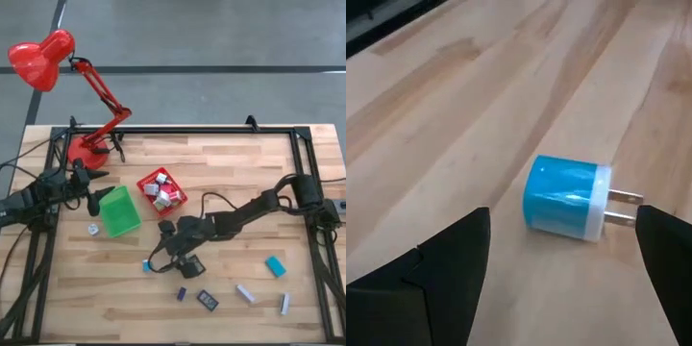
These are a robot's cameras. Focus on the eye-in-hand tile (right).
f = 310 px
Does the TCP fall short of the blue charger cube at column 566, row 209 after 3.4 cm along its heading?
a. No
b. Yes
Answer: a
